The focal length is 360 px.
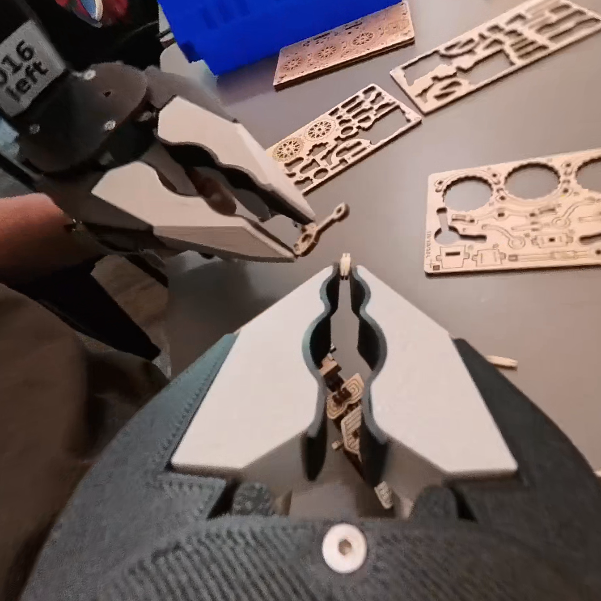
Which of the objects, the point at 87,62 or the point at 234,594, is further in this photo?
the point at 87,62

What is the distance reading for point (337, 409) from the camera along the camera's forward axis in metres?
0.177

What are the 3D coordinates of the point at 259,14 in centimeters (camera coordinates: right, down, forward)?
(-4.3, -34.3, 44.3)

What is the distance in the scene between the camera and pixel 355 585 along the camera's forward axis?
0.150ft

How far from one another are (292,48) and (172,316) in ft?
1.239

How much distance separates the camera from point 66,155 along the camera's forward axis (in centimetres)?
19.1

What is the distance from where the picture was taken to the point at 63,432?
23.6 centimetres

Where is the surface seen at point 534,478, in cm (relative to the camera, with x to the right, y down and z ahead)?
(4.1, 3.1, 5.8)

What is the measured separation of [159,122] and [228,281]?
132mm

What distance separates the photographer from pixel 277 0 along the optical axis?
0.427 metres

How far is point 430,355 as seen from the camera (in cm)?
8.5

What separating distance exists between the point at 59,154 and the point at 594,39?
0.392 meters

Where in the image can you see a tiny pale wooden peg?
(344, 260)

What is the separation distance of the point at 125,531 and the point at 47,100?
22.7 centimetres

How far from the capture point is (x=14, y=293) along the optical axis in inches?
11.29

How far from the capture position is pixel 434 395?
2.94 inches
